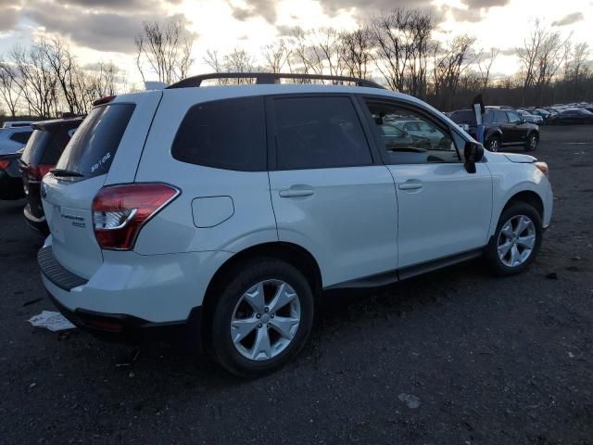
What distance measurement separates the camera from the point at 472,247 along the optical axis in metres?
4.05

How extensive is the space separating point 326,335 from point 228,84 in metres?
1.95

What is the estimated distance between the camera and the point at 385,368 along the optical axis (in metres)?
3.01

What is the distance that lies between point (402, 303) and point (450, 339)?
0.71m

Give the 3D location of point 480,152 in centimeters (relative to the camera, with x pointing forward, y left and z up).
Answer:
(378, -152, 58)

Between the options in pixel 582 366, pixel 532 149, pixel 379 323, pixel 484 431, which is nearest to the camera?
pixel 484 431

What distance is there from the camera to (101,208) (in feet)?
7.82

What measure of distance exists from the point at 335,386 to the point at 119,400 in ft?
4.29

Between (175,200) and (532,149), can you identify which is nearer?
(175,200)

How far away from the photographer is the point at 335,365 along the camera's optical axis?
10.1ft

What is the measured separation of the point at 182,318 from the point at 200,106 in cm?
122

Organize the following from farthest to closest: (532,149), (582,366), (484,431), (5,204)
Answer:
(532,149), (5,204), (582,366), (484,431)

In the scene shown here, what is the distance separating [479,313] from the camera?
3762mm

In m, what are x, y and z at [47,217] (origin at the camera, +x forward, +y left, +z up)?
(3.12, 1.69, 0.03)

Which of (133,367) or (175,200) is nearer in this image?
(175,200)

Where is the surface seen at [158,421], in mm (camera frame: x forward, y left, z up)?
(2555, 768, -1109)

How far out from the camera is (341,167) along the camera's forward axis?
311 cm

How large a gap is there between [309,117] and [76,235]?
1.65m

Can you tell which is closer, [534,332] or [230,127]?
[230,127]

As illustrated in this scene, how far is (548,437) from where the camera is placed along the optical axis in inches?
91.1

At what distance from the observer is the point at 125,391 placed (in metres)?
2.85

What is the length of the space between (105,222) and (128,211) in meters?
0.15

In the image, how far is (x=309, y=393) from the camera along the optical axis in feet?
9.11
